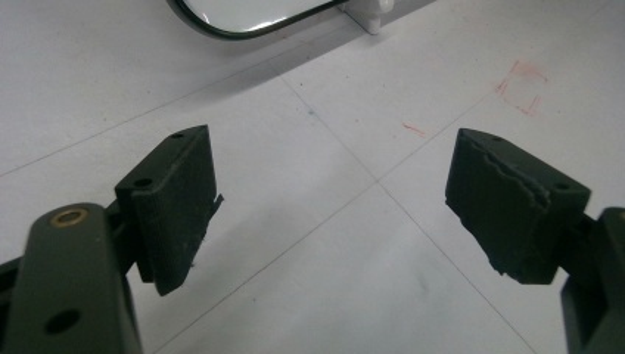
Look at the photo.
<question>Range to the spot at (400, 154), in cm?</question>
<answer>I'd estimate 17cm.</answer>
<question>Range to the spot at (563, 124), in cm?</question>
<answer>I'd estimate 20cm.</answer>
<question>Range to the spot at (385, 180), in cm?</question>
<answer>I'd estimate 16cm.</answer>
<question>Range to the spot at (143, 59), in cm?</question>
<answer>I'd estimate 17cm.</answer>
